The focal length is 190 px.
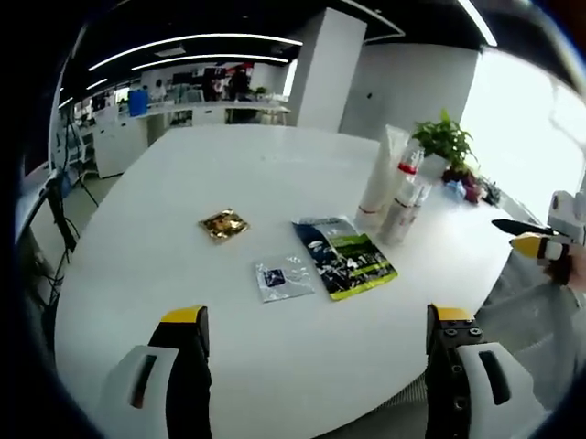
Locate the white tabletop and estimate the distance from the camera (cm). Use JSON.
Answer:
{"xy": [275, 366], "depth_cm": 14.2}

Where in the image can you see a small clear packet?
(283, 277)

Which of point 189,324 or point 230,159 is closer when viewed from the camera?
point 189,324

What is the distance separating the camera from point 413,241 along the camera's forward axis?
1.142 feet

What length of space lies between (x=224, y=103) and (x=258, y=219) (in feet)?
8.550

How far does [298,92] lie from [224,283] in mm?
2893

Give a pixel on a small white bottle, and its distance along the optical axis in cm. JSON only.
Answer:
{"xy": [399, 215], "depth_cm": 28.5}

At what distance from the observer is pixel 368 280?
248mm

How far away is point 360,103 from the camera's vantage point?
2.798 meters

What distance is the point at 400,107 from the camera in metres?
2.216

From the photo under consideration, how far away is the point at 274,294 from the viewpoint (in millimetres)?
206

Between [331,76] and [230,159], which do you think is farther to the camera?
[331,76]

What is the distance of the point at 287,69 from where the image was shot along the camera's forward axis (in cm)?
446.6

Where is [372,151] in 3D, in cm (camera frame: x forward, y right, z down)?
(94.3, 31.7, -39.3)

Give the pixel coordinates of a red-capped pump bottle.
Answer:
[409, 178]

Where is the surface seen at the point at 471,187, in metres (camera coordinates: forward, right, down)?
(0.727, 0.807, -0.190)

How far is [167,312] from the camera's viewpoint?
0.148 m

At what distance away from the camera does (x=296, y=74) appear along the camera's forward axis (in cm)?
225.7

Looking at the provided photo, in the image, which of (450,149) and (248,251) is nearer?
(248,251)

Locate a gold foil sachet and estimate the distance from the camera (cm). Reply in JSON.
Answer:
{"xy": [223, 224], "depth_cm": 27.5}

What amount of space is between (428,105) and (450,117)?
0.364 meters

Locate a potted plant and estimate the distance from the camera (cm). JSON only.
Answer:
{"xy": [444, 142], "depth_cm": 71.3}

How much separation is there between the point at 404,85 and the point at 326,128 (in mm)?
1415
